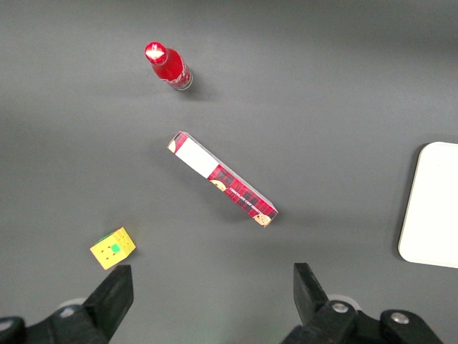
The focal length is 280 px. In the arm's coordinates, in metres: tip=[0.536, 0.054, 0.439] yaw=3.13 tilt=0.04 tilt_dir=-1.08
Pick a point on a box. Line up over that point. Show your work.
Box: pixel (183, 146)
Spot straight below the gripper: (227, 181)
Error right in the picture ≈ -0.077 m
Error up in the picture ≈ 0.063 m
Picture right, in the arm's axes = (cos(yaw), sin(yaw)) = (cos(3.13), sin(3.13)) = (-1.000, 0.012)
Picture up, in the arm's axes = (-sin(yaw), cos(yaw)) = (-0.012, -1.000)
Move = error right × picture right + error up × picture up = -0.077 × (-1.000, 0.012) + 0.063 × (-0.012, -1.000) = (0.076, -0.064) m
New position = tip + move = (0.536, 0.054) + (0.076, -0.064) = (0.612, -0.010) m
Distance to move = √(0.076² + (-0.064)²) = 0.099 m
Lined up already (within 0.02 m)? 0.099 ≥ 0.02, so no
